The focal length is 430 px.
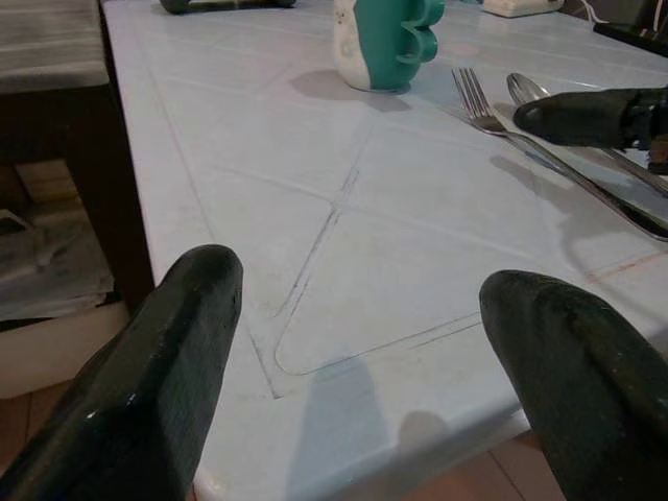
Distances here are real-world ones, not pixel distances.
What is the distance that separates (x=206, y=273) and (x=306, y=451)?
0.234ft

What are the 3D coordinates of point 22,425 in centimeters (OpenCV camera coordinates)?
(-63.9, 36.0, 85.3)

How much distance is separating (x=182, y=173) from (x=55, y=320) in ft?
2.480

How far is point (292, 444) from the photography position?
127 mm

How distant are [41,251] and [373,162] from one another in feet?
2.790

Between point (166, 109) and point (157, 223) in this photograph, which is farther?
point (166, 109)

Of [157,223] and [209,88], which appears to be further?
[209,88]

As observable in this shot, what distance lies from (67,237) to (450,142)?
86.5 centimetres

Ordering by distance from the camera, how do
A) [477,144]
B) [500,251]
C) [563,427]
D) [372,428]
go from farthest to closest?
[477,144]
[500,251]
[372,428]
[563,427]

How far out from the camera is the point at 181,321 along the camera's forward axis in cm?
6.8

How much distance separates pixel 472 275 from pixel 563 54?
455mm

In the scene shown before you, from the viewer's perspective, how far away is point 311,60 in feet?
1.404

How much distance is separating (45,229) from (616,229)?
3.295 ft

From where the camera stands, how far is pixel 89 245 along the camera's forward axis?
2.854 feet

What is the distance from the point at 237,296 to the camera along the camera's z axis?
0.100 meters

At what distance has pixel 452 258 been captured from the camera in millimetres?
198

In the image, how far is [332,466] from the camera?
0.405 feet

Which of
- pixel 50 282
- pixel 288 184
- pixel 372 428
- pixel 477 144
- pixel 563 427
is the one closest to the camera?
pixel 563 427

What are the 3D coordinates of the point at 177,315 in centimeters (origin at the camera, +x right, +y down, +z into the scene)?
(-2.6, 1.1, 6.9)

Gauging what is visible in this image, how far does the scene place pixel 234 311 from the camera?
98 mm

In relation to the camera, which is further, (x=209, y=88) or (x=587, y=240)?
(x=209, y=88)

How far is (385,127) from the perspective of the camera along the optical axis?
0.309 m

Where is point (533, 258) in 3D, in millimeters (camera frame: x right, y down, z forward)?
(93, 5, 202)
